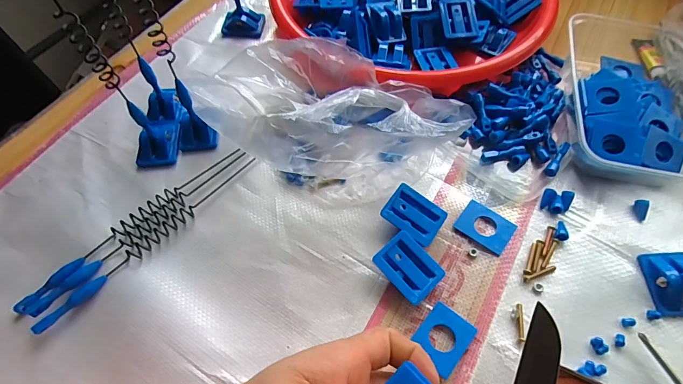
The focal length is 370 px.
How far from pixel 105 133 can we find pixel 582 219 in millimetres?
427

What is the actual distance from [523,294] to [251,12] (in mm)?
398

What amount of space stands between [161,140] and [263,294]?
16.8 cm

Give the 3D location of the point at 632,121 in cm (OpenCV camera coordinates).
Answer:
(24.3, -5.9, 30.8)

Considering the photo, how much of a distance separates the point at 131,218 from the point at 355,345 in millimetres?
212

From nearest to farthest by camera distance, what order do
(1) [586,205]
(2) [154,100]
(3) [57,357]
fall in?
(3) [57,357], (1) [586,205], (2) [154,100]

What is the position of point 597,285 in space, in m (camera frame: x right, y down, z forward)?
(0.187, 0.069, 0.269)

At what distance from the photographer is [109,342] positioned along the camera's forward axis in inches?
10.05

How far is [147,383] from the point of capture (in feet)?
0.78

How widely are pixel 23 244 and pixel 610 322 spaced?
44.6cm

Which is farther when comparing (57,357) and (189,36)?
(189,36)

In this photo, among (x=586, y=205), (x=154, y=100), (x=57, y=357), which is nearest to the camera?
(x=57, y=357)

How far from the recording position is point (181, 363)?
0.24m

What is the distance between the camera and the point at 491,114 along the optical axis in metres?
0.33

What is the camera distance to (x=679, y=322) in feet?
0.84

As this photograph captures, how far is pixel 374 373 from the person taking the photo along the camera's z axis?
0.683 feet

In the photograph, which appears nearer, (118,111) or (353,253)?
(353,253)

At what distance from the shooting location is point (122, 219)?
29.7 centimetres

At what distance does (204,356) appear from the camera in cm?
24.7

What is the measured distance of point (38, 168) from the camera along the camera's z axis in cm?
33.1

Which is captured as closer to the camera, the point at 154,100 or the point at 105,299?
the point at 105,299

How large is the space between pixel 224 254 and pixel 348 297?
3.97 inches

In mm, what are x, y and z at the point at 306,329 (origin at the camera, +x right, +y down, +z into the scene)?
(-25, 97, 261)
